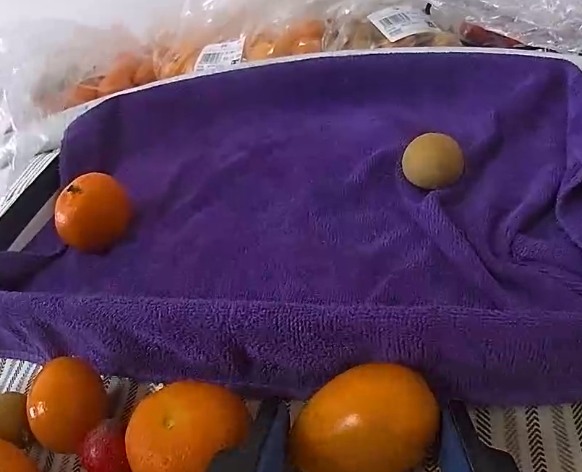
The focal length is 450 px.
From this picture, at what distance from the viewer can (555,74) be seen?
0.215 metres

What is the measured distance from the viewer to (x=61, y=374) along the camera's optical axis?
0.137 m

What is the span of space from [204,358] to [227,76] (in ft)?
0.729

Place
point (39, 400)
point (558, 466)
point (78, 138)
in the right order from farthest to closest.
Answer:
point (78, 138) → point (39, 400) → point (558, 466)

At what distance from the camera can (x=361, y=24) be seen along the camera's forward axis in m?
0.324

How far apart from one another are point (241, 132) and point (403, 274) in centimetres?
16.2

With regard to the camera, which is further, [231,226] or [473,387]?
[231,226]

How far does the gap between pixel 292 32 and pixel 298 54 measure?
3.7 cm

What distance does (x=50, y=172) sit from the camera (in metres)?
0.270

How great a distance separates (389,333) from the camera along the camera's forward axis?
0.358 feet

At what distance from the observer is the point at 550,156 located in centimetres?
19.0

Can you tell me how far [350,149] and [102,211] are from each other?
13.1cm

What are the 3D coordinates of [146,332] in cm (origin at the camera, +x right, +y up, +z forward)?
(-4.8, -3.0, 13.7)

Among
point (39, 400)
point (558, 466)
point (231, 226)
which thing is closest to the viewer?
point (558, 466)

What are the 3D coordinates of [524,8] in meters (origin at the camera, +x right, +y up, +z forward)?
(0.154, 0.169, 0.254)

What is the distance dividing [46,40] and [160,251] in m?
0.306

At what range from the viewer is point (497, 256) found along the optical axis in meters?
0.151

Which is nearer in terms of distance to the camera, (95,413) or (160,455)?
(160,455)

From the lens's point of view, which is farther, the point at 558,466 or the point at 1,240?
the point at 1,240

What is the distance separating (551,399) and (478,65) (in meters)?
0.207

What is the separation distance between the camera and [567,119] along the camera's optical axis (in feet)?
0.653

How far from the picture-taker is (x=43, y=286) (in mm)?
215

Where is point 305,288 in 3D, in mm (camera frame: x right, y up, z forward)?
(5, -20, 169)
